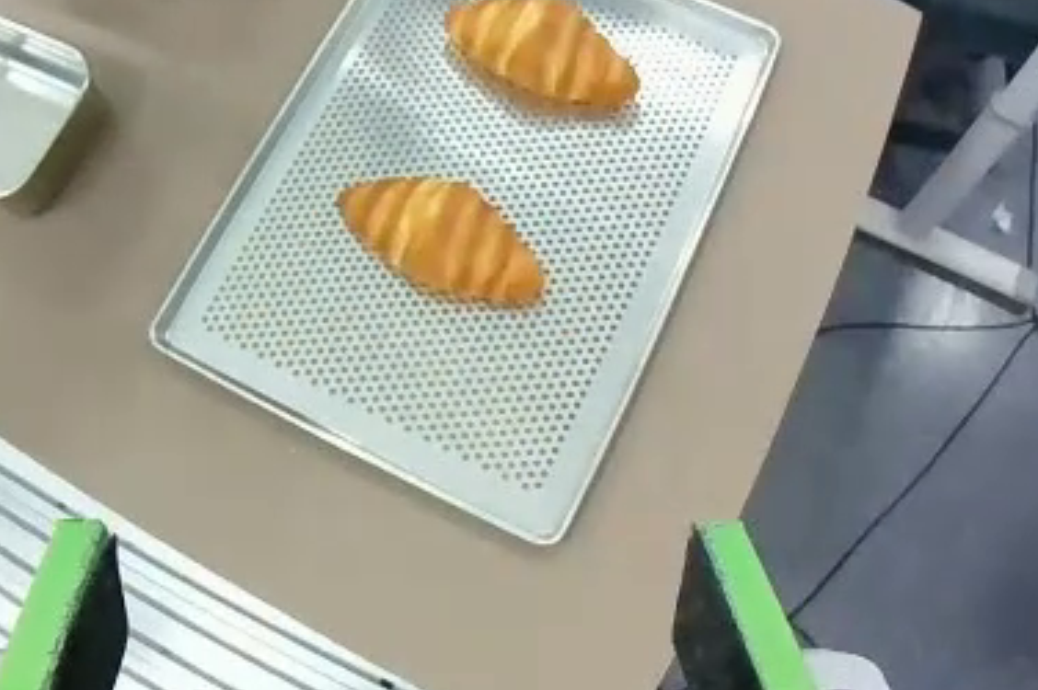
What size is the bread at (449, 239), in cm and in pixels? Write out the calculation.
Physical size: about 12.1 cm
Edges: (348, 224), (530, 252)
Size in the image = sqrt((530 - 348)^2 + (252 - 224)^2) = 184 px
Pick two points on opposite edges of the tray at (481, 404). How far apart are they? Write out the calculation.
Physical size: about 30.7 cm
Edges: (286, 104), (671, 296)
Size in the image = sqrt((671 - 286)^2 + (296 - 104)^2) = 430 px
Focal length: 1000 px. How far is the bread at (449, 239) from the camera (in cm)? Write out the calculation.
Distance from the camera = focal length * physical size / size in the image = 1000 * 12.1 / 184 = 65.8 cm
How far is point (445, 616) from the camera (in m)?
0.59
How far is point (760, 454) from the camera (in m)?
0.60
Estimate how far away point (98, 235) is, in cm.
70.8
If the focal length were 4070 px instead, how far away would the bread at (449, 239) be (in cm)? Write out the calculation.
Distance from the camera = focal length * physical size / size in the image = 4070 * 12.1 / 184 = 267.6 cm
